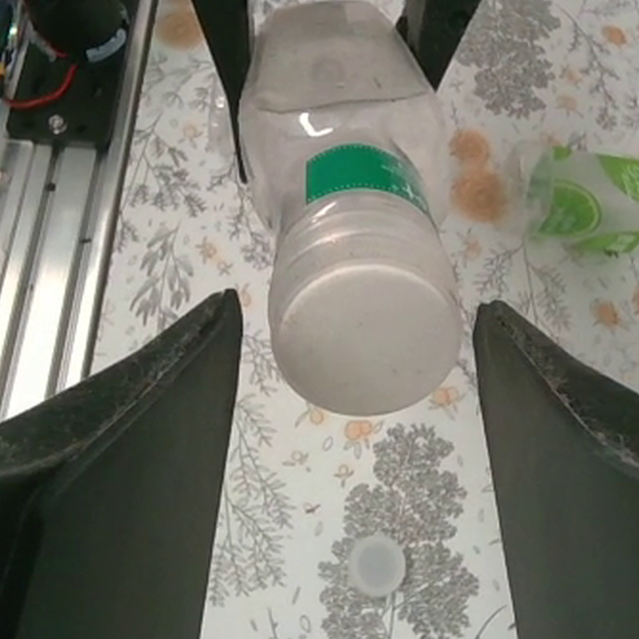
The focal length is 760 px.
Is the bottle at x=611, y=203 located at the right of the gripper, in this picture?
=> yes
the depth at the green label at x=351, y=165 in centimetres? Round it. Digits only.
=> 18
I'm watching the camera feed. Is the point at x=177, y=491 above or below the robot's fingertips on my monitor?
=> below
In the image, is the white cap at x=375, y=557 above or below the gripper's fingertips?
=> below
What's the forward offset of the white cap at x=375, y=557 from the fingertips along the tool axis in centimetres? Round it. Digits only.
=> 5
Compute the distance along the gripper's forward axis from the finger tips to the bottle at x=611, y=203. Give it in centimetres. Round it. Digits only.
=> 25
